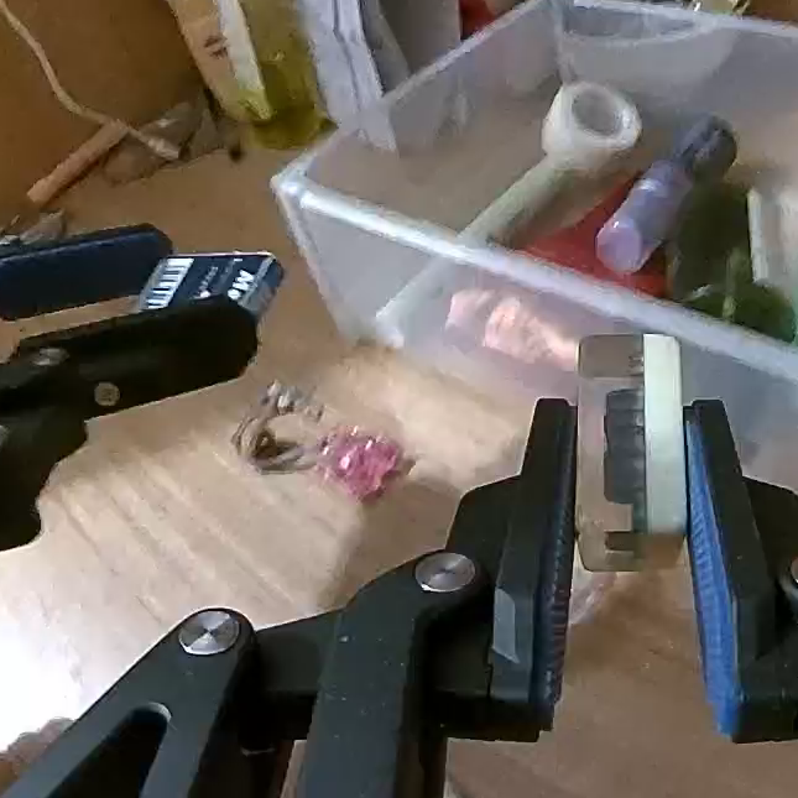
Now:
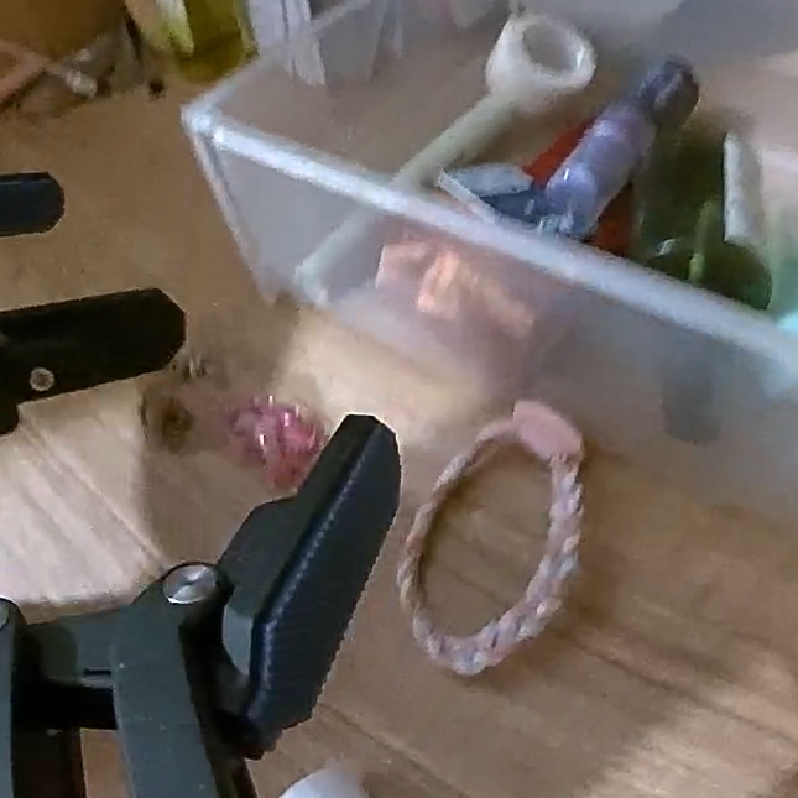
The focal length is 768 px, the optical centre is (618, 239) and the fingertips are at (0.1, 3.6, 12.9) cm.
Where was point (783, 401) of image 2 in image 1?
out of view
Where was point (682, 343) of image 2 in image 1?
[720, 372]
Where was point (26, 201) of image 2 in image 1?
[117, 258]
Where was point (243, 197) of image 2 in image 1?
[326, 253]
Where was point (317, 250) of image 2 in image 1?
[394, 298]
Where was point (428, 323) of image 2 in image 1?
[493, 360]
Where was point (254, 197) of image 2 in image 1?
[336, 252]
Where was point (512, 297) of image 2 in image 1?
[567, 336]
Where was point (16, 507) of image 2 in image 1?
[116, 526]
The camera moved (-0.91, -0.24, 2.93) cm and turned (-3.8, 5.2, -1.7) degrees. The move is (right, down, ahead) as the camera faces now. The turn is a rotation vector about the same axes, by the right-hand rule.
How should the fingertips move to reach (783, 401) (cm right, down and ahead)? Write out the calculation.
Match in image 1: out of view, so can't triangulate
Estimated depth ~ 14.4 cm
Right of the camera = (x - centre x) * depth / focal length = (783 - 618) * 14.4 / 768 = 3.1 cm
Down from the camera = (y - centre y) * depth / focal length = (401 - 239) * 14.4 / 768 = 3.0 cm
Offset = (right, down, depth) - fingertips = (3.1, 3.0, 14.4) - (0.1, 3.6, 12.9) = (3.0, -0.6, 1.5) cm
Would the fingertips close on that exact spot? no
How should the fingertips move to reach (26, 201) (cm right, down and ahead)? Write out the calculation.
Match in image 1: (117, 258)
Lens distortion: too large to triangulate
Estimated depth ~ 18.2 cm
Right of the camera ~ -18.0 cm
Down from the camera ~ -1.2 cm
Offset = (right, down, depth) - fingertips = (-18.0, -1.2, 18.2) - (0.1, 3.6, 12.9) = (-18.1, -4.8, 5.3) cm
Would the fingertips close on that exact spot? no
